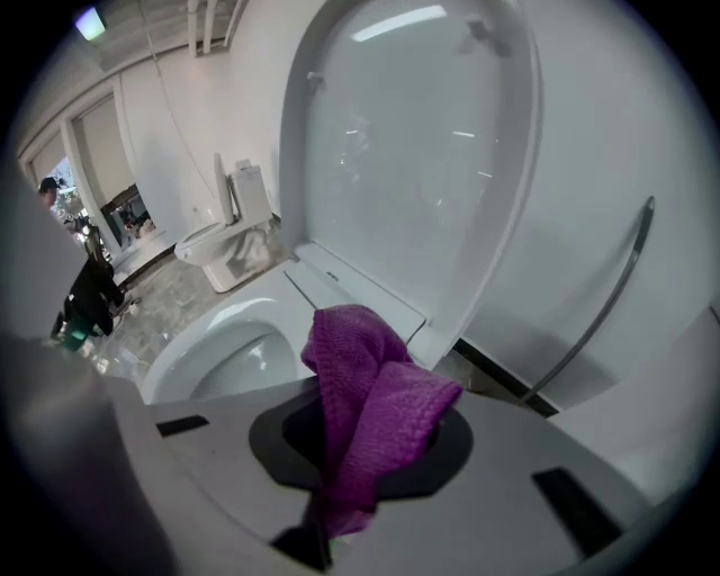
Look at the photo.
Q: Estimate how far from the lens the surface at (314, 254) is. Reply in plain English.
A: Around 36 cm.
Q: From this vantage point, how far off is the surface at (219, 375)? Reply in plain English.
A: 32 cm or so.
Q: How far back from the lens is the surface at (284, 404)? Reply in plain English.
A: About 6 cm from the camera.
Q: Which one is farther, camera-wise: the surface at (297, 323) or the surface at (504, 334)? Reply in plain English.
A: the surface at (504, 334)
Q: the surface at (474, 226) or the surface at (285, 351) nearer to camera
Reply in plain English.
A: That would be the surface at (474, 226).
Q: How much distance lies between the surface at (474, 226) and the surface at (504, 334), point to point? Reply in plain English.
A: 55 cm or so.
Q: distance from the surface at (297, 323) to the surface at (314, 254)? Reply in plain English.
A: approx 15 cm
